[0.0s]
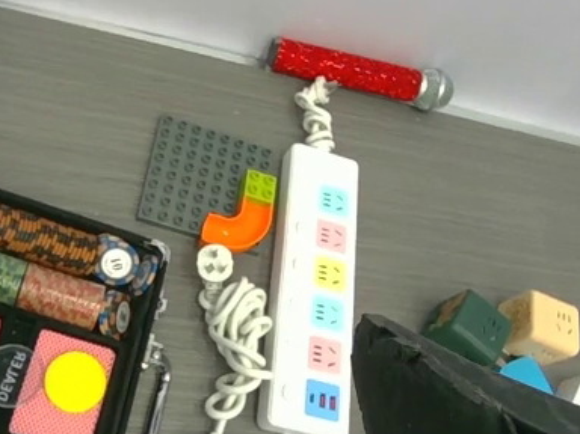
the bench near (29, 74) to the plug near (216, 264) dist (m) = 0.282
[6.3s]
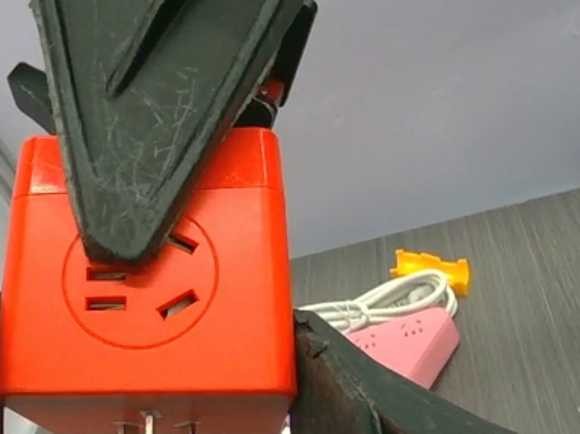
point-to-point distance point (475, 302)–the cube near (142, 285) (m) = 0.565
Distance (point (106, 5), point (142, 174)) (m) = 0.042
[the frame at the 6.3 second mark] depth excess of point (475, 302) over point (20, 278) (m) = 0.527
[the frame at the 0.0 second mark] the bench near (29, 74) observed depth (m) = 0.641
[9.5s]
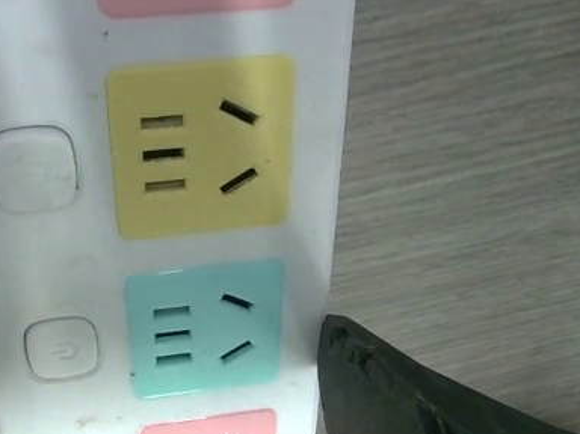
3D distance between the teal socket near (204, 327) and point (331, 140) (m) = 0.042
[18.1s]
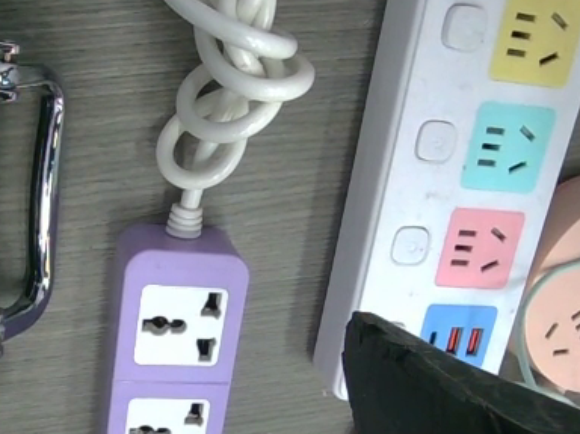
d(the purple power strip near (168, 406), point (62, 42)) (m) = 0.148
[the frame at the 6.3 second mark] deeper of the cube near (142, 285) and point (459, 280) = point (459, 280)
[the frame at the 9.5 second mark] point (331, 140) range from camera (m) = 0.117
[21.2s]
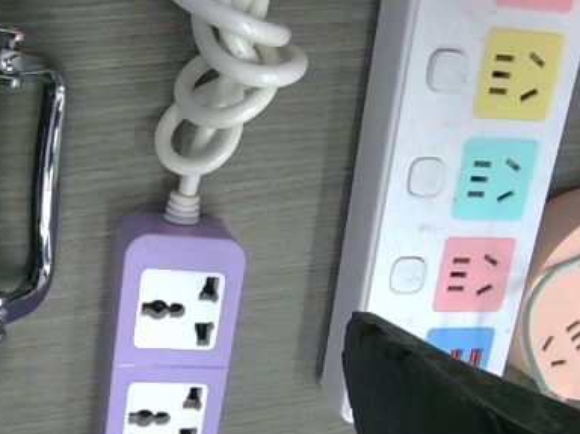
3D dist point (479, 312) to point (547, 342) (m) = 0.044
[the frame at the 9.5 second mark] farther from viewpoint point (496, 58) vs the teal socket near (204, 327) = point (496, 58)
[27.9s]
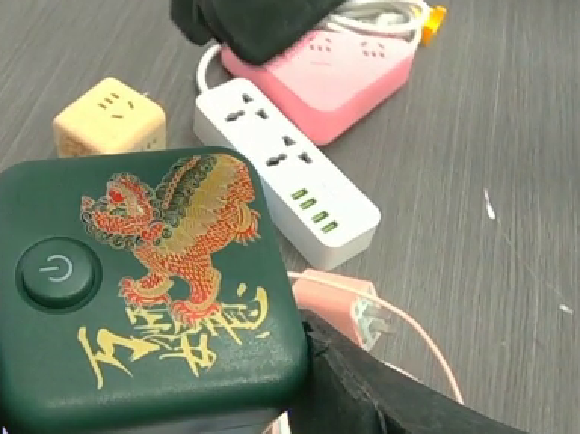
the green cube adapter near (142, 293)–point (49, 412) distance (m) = 0.026
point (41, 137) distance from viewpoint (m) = 0.479
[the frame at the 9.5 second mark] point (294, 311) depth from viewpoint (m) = 0.129
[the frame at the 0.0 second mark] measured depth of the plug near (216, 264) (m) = 0.587
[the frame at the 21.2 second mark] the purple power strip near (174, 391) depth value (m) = 0.265
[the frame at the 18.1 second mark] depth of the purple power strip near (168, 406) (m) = 0.259
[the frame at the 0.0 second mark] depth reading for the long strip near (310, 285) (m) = 0.640
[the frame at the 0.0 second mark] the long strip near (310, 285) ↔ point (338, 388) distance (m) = 0.100
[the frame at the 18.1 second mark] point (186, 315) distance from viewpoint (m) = 0.249
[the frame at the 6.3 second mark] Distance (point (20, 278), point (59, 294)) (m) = 0.009
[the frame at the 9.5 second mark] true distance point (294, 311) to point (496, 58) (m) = 0.082
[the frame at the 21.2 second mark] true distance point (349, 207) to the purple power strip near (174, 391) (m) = 0.108
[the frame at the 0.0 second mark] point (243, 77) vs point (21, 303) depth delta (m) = 0.258
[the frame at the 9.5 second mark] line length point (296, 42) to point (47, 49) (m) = 0.039
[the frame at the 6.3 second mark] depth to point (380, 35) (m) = 0.707
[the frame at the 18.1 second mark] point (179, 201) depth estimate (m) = 0.266
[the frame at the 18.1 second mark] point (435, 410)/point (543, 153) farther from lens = point (543, 153)
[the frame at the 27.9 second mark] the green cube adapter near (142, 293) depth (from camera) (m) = 0.114
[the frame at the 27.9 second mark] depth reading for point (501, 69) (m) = 0.598
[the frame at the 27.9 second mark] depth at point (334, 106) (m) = 0.480
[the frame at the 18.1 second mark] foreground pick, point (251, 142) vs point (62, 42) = point (62, 42)
